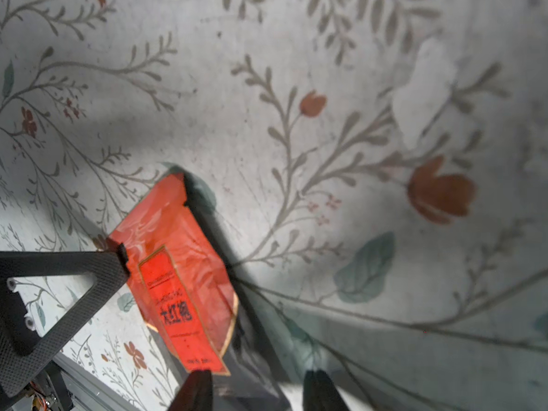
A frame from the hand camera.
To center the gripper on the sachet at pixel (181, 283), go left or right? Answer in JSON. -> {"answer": "left"}
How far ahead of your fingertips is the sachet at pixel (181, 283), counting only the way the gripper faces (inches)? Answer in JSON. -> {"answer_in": 1}
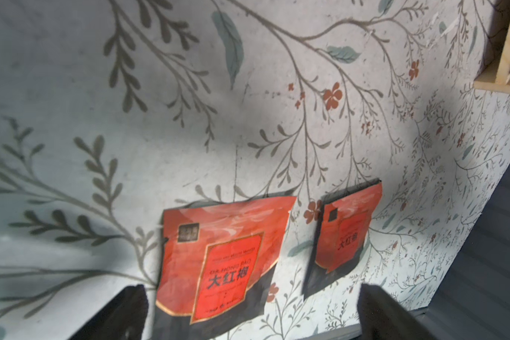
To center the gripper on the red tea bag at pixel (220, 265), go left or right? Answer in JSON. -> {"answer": "left"}
